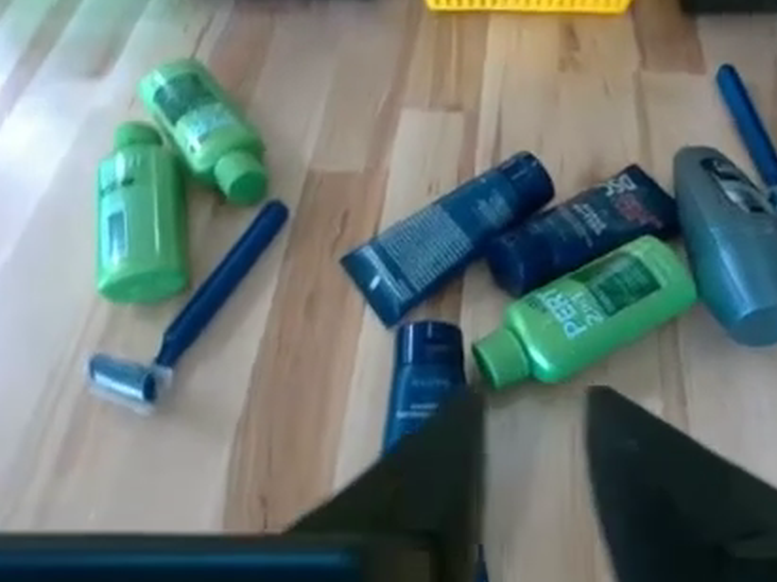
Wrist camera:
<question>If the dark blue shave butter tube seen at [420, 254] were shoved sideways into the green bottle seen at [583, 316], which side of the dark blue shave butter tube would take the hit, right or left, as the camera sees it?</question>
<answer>Right</answer>
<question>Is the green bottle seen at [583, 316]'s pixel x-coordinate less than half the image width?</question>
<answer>No</answer>
